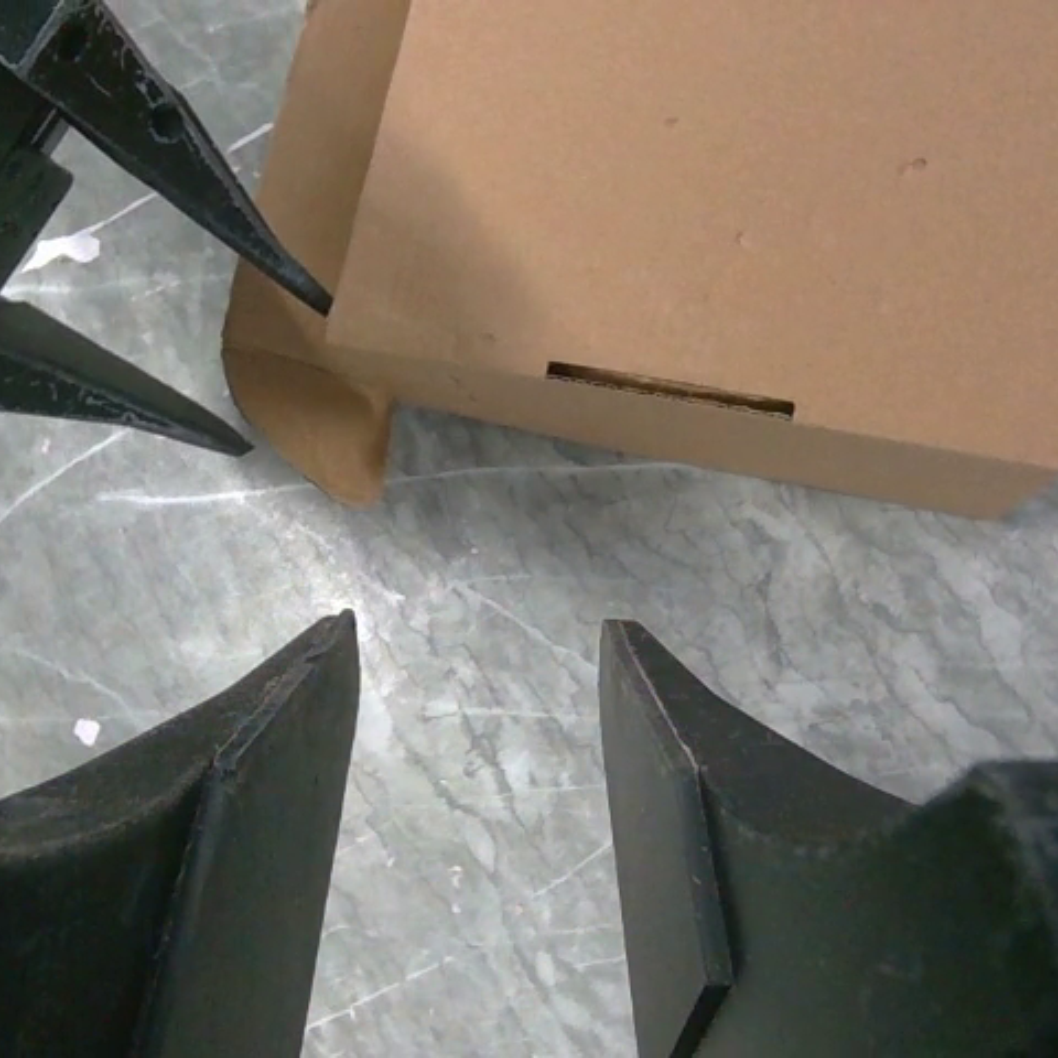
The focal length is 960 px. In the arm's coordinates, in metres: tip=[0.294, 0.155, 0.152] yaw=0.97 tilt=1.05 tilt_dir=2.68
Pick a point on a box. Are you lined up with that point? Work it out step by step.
Box: at (702, 232)
Where the gripper would land, going straight down: (608, 662)
Offset right in the image ≈ 0.033 m
Offset up in the image ≈ 0.102 m
Image right, in the arm's axes = (cos(yaw), sin(yaw)) = (cos(0.97), sin(0.97)) = (0.565, 0.825)
Image up, in the arm's axes = (-sin(yaw), cos(yaw)) = (-0.825, 0.565)
Move = offset right · image right + offset up · image up = 0.033 · (0.565, 0.825) + 0.102 · (-0.825, 0.565) = (-0.066, 0.085) m
New position = tip + move = (0.294, 0.155) + (-0.066, 0.085) = (0.228, 0.240) m
Distance to move = √((-0.066)² + 0.085²) = 0.108 m
Lined up (within 0.02 m)? 0.108 ≥ 0.02, so no
